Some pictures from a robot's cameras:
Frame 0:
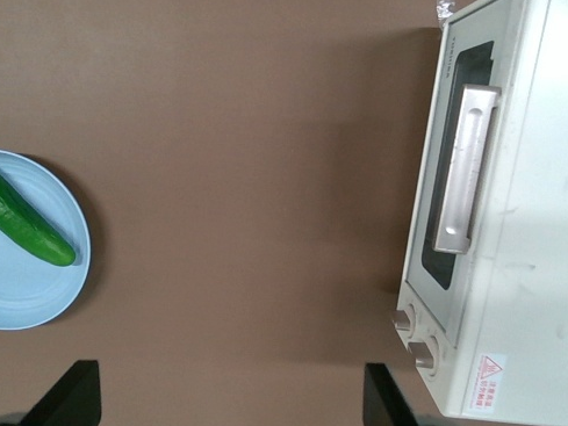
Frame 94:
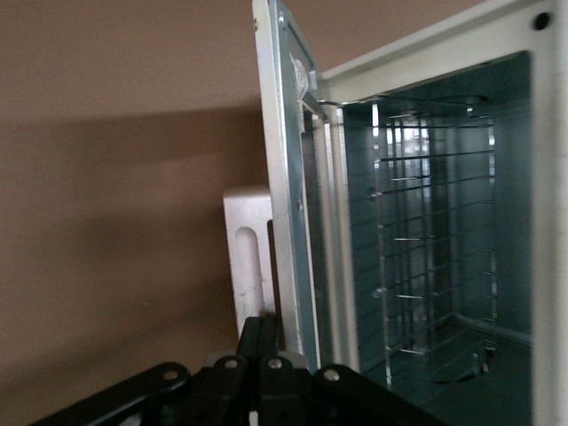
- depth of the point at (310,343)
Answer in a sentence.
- The depth of the point at (310,343) is 153 millimetres.
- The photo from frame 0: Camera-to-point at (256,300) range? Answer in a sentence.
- Along the camera's viewing axis, the point at (256,300) is 575 millimetres out.
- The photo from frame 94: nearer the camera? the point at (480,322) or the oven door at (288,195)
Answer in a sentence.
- From the camera's viewpoint, the closer of the point at (480,322) and the oven door at (288,195) is the oven door at (288,195).
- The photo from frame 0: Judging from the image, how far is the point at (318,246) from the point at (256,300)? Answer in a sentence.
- As the crow flies, the point at (318,246) to the point at (256,300) is 106 millimetres.
